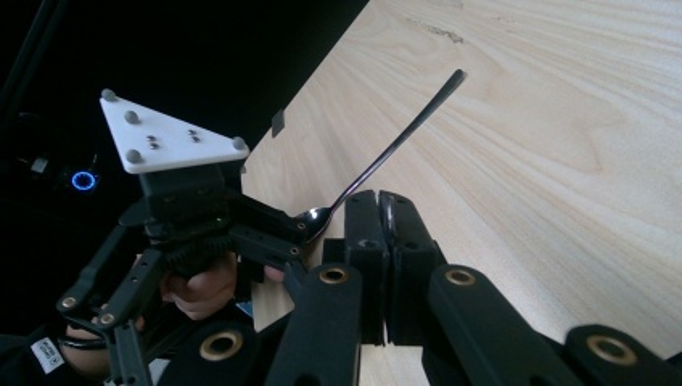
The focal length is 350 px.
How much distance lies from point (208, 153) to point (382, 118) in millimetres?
145

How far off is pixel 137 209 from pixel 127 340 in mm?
85

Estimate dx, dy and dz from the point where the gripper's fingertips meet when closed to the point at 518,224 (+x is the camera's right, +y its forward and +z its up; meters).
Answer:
(0.072, 0.046, -0.008)

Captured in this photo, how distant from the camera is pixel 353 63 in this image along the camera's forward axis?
0.363m

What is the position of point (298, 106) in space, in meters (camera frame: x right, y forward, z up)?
(-0.051, 0.424, 0.104)

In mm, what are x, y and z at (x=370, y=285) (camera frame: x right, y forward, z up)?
(7, 77, -21)

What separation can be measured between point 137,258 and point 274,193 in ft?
0.551

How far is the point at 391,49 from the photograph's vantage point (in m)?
0.318

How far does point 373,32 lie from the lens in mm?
359

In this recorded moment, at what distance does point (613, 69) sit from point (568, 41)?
0.035 metres

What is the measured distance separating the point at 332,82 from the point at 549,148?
0.261 m

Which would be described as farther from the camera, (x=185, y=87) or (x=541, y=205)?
(x=185, y=87)

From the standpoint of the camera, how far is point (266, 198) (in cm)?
37.2

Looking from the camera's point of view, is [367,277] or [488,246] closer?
[367,277]

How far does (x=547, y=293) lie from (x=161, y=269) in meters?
0.198

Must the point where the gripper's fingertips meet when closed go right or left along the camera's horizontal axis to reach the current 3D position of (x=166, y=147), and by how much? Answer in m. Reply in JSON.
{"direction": "left", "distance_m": 0.100}

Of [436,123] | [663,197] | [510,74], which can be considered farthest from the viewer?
[436,123]

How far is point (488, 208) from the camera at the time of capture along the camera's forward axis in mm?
174

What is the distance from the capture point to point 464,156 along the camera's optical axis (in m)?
0.199

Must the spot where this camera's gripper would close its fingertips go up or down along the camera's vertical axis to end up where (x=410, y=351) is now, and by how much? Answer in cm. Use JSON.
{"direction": "down", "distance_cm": 7.1}

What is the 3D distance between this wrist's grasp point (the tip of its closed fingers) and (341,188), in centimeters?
16.4

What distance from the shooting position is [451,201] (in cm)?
19.2

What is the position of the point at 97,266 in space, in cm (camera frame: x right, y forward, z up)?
(-13.1, 18.6, -4.0)

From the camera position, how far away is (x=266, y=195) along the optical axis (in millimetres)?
375

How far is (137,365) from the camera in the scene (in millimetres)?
157

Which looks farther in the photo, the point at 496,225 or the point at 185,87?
the point at 185,87

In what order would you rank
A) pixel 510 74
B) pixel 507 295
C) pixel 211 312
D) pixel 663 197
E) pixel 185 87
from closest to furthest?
1. pixel 663 197
2. pixel 507 295
3. pixel 510 74
4. pixel 211 312
5. pixel 185 87
